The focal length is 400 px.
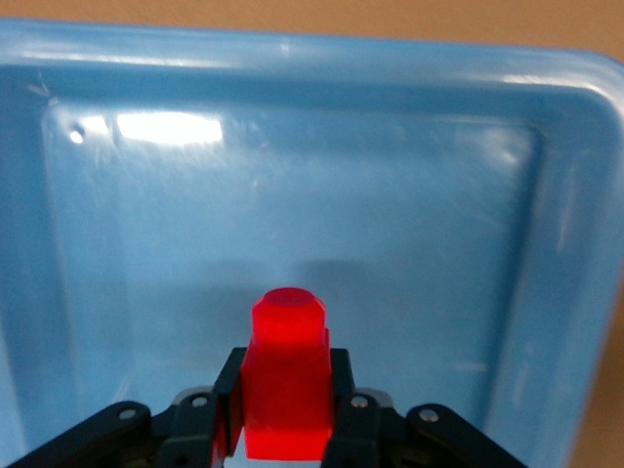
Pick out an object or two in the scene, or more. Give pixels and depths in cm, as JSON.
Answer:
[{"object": "red block", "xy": [285, 380], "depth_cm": 12.7}]

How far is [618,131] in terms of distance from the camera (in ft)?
0.471

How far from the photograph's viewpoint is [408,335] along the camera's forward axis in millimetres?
196

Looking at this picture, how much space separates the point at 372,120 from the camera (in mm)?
166

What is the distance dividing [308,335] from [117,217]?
0.104 m

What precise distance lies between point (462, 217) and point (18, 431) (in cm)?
22.0

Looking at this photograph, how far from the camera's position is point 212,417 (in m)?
0.107

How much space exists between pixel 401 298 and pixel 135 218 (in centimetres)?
12.7

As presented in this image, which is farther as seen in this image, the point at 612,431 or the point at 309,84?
the point at 612,431

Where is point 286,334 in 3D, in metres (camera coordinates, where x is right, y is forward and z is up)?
(-0.008, 0.127, -0.032)

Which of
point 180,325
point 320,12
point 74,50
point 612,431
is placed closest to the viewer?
point 74,50

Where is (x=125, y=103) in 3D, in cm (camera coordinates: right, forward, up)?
(-7.6, 16.1, 5.3)

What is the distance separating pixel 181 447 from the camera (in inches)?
3.53

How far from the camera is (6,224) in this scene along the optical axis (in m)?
0.156

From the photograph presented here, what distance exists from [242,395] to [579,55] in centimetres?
16.6

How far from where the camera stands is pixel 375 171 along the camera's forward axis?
172 millimetres

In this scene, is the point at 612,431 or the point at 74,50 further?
the point at 612,431

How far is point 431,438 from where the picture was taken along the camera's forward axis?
99 millimetres
